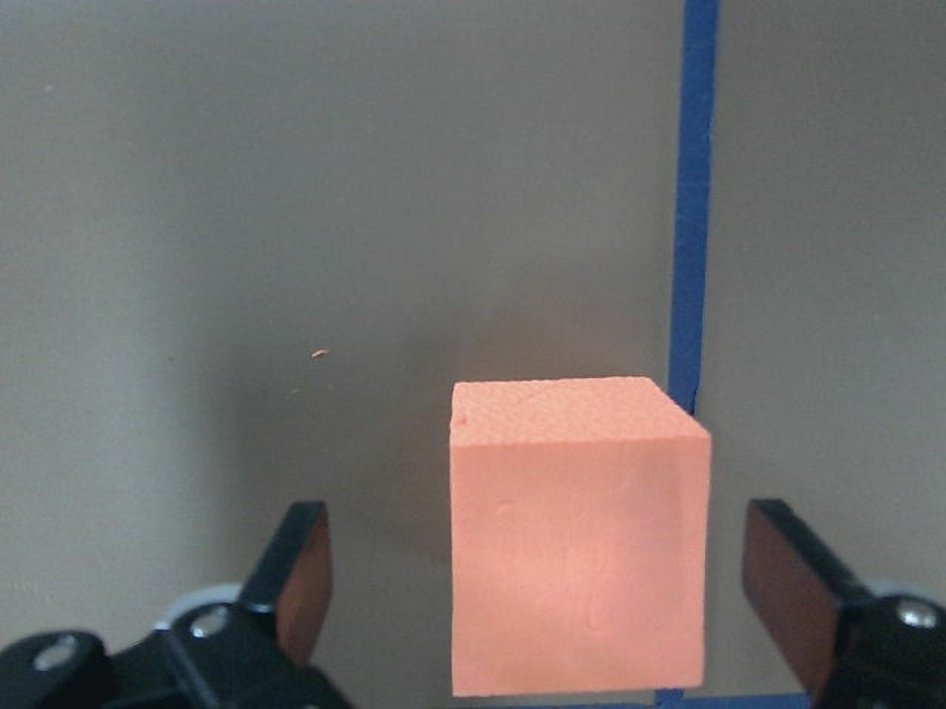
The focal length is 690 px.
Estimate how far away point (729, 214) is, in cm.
20.6
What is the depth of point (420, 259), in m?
0.206
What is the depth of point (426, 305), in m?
0.208
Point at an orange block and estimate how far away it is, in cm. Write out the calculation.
Location: (580, 476)
Edges: (453, 537), (706, 535)
Span in pixels = √((706 - 453)² + (537 - 535)²) = 253 px
Actual span ≈ 5.8 cm
Distance = focal length · actual span / span in pixels = 690 · 5.8 / 253 = 15.8 cm
